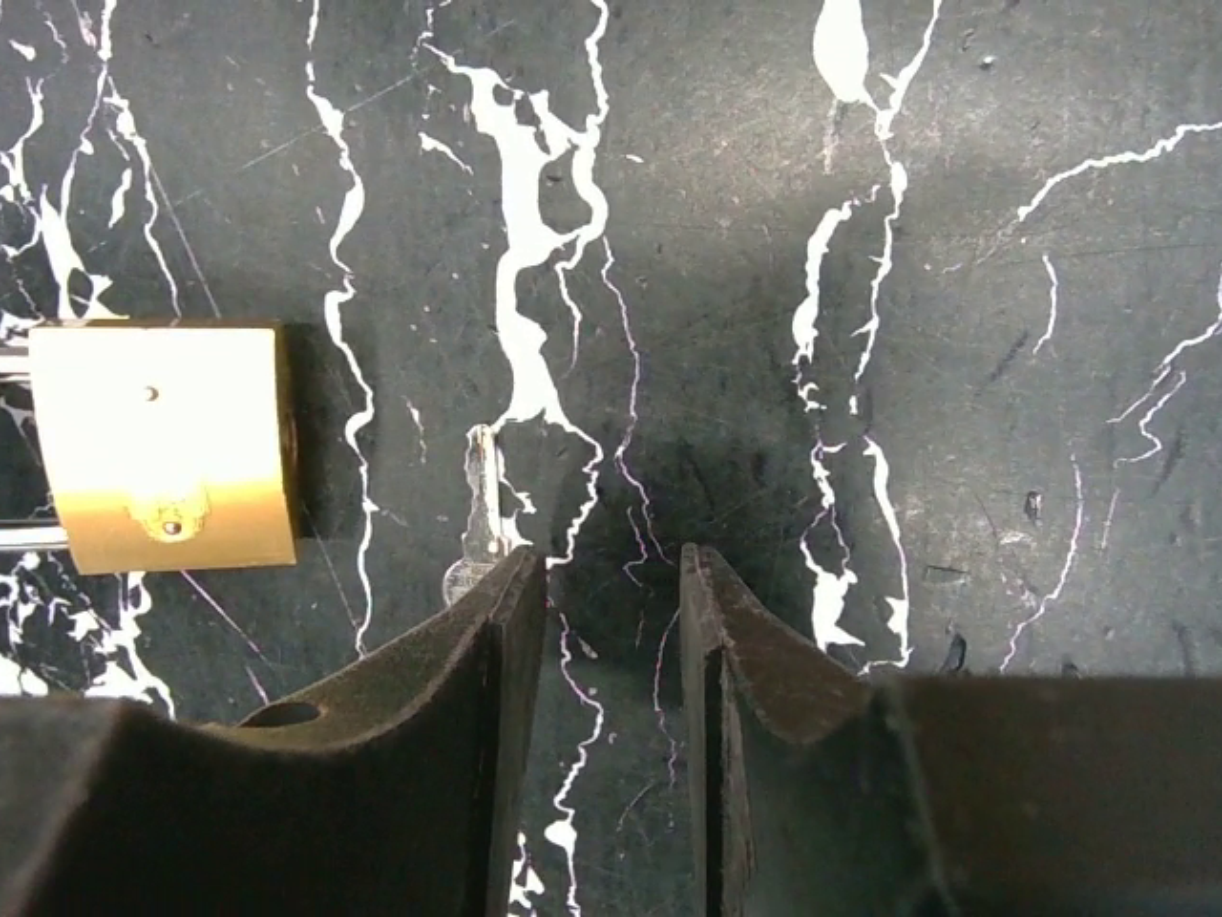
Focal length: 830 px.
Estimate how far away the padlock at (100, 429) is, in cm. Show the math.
True size ≈ 4.7 cm
Edge pixels: (100, 321), (100, 572)
Apparent size = 572 - 321 = 251 px
Depth = focal length · true size / apparent size = 830 · 4.7 / 251 = 15.5 cm
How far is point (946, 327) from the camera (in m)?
0.14
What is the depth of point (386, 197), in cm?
15.4
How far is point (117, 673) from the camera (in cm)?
19.4
